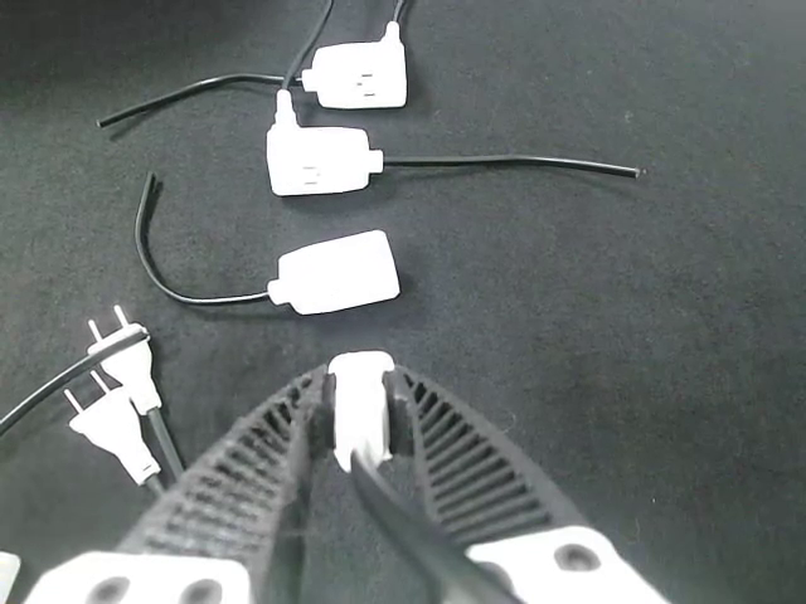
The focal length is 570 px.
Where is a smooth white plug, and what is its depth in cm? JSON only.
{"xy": [343, 273], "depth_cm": 23.9}
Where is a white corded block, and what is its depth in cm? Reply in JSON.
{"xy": [362, 414], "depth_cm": 12.4}
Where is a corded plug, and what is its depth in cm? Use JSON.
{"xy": [130, 365], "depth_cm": 23.9}
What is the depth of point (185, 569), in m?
0.08
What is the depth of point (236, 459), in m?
0.10
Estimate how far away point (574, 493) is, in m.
0.21
